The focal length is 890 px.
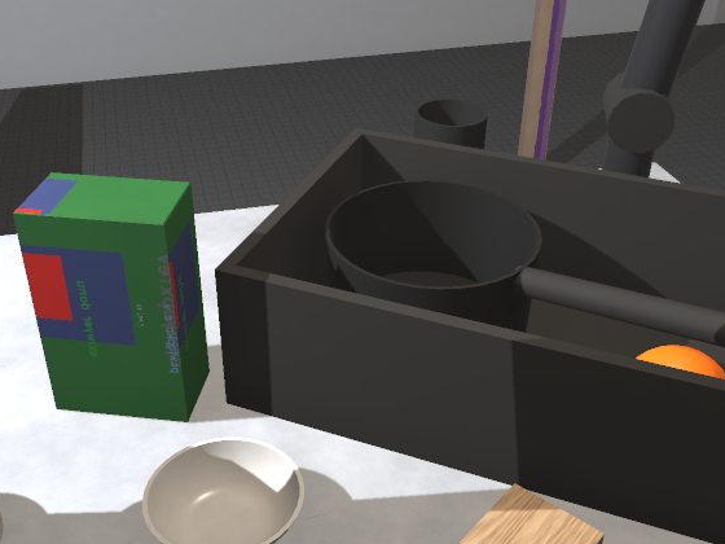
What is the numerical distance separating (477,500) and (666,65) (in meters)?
0.378

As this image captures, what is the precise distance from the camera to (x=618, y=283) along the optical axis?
781 mm

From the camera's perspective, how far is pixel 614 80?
0.769 m

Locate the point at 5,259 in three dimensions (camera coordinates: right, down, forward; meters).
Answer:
(-0.337, -0.012, 0.838)

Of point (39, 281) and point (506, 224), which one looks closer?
point (39, 281)

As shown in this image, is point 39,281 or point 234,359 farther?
point 234,359

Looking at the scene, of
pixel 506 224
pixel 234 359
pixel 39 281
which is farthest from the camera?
pixel 506 224

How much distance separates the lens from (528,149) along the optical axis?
284.7 cm

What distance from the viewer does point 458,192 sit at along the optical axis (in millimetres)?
770

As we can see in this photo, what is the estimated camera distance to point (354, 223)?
0.759 metres

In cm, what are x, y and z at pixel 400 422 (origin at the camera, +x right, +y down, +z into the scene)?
(2.6, 10.4, 61.5)

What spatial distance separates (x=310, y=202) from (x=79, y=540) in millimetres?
306

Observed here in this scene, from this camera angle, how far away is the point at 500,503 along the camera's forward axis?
0.517 m

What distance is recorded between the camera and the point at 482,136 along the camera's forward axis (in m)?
0.859

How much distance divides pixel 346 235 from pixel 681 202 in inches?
10.85

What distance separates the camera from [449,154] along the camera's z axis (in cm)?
77.8

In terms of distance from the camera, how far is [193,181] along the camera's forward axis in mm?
2893

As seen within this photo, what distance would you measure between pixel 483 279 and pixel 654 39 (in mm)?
245

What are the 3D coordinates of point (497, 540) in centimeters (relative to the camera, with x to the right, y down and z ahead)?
(7.5, 14.8, 49.4)

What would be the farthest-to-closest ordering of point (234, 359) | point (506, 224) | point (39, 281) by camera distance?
point (506, 224)
point (234, 359)
point (39, 281)

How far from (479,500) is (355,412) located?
104 millimetres

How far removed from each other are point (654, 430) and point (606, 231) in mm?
258
